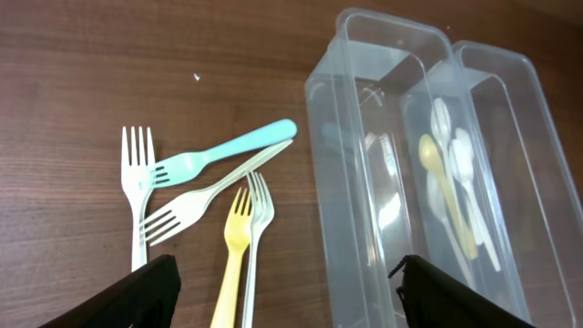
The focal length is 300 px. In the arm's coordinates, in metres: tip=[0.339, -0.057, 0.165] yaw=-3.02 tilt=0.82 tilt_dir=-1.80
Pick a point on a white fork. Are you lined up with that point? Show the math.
White fork: at (137, 183)
Spot straight below the gripper: (216, 260)
Error right in the image ≈ -0.070 m
Error up in the image ≈ 0.062 m
Image right, in the arm's axes = (cos(yaw), sin(yaw)) = (cos(-3.02), sin(-3.02)) = (-0.993, -0.121)
Image up, in the arm's axes = (-sin(yaw), cos(yaw)) = (0.121, -0.993)
Move = error right × image right + error up × image up = -0.070 × (-0.993, -0.121) + 0.062 × (0.121, -0.993) = (0.077, -0.053) m
Goal = tip + move = (0.339, -0.057) + (0.077, -0.053) = (0.416, -0.110) m
Distance to move = √(0.077² + (-0.053)²) = 0.093 m
Lined up (within 0.02 m)? 0.093 ≥ 0.02, so no
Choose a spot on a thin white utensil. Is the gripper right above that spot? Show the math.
Thin white utensil: at (178, 214)
Spot straight below the gripper: (216, 260)
Error right in the image ≈ -0.035 m
Error up in the image ≈ 0.038 m
Image right, in the arm's axes = (cos(yaw), sin(yaw)) = (cos(-3.02), sin(-3.02)) = (-0.993, -0.121)
Image up, in the arm's axes = (-sin(yaw), cos(yaw)) = (0.121, -0.993)
Move = error right × image right + error up × image up = -0.035 × (-0.993, -0.121) + 0.038 × (0.121, -0.993) = (0.039, -0.033) m
Goal = tip + move = (0.339, -0.057) + (0.039, -0.033) = (0.378, -0.090) m
Distance to move = √(0.039² + (-0.033)²) = 0.051 m
Lined up (within 0.02 m)? 0.051 ≥ 0.02, so no
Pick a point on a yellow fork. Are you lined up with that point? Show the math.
Yellow fork: at (238, 228)
Spot straight below the gripper: (216, 260)
Error right in the image ≈ 0.018 m
Error up in the image ≈ 0.029 m
Image right, in the arm's axes = (cos(yaw), sin(yaw)) = (cos(-3.02), sin(-3.02)) = (-0.993, -0.121)
Image up, in the arm's axes = (-sin(yaw), cos(yaw)) = (0.121, -0.993)
Move = error right × image right + error up × image up = 0.018 × (-0.993, -0.121) + 0.029 × (0.121, -0.993) = (-0.014, -0.031) m
Goal = tip + move = (0.339, -0.057) + (-0.014, -0.031) = (0.325, -0.088) m
Distance to move = √((-0.014)² + (-0.031)²) = 0.034 m
Lined up (within 0.02 m)? 0.034 ≥ 0.02, so no
